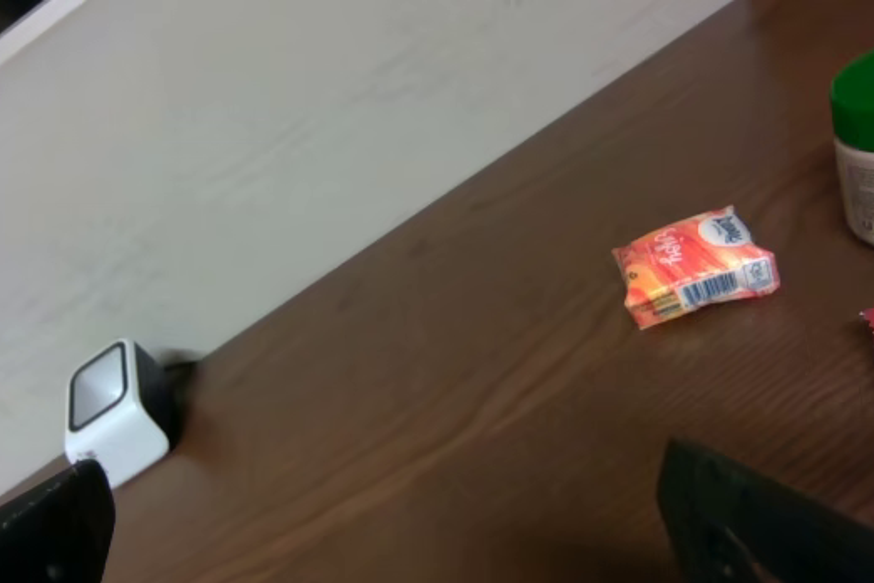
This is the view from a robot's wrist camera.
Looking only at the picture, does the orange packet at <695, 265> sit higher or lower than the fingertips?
higher
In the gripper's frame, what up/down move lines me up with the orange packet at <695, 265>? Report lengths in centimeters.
3.3 cm down
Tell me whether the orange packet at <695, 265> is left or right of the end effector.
right
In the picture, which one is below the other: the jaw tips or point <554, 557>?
point <554, 557>
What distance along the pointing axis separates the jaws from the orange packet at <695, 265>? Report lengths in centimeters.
about 20.2 cm
